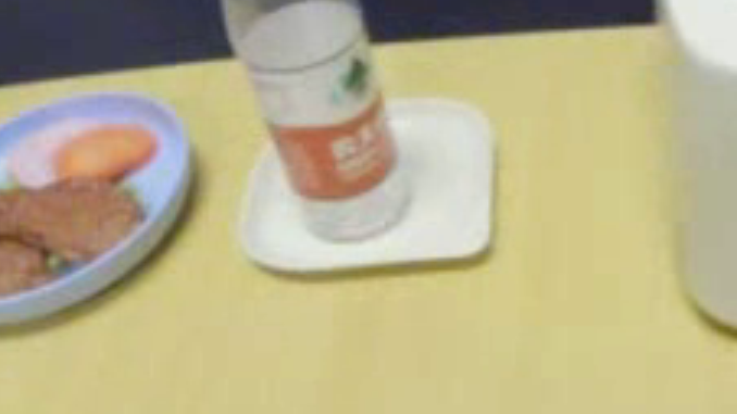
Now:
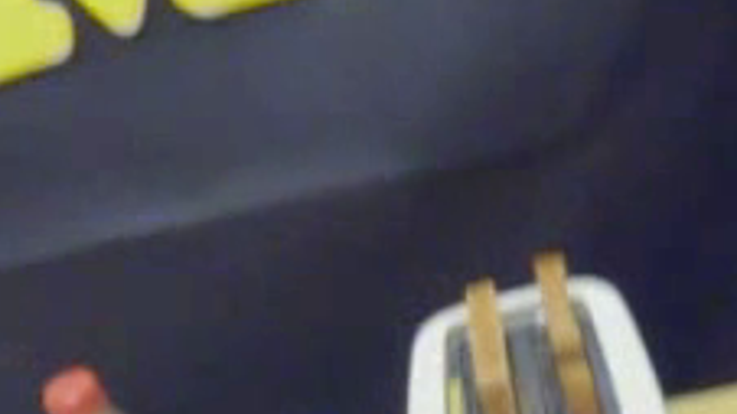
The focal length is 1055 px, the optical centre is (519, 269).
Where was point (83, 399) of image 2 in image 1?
out of view
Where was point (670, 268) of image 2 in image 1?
out of view
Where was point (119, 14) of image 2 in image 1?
out of view
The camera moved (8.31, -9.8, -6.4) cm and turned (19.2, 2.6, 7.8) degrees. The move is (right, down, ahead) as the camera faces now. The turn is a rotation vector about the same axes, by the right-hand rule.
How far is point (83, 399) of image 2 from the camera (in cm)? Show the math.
Same point in image 1: out of view, so can't triangulate
Depth ≈ 50.4 cm
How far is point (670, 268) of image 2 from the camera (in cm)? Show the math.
Same point in image 1: out of view, so can't triangulate
Depth ≈ 85.5 cm
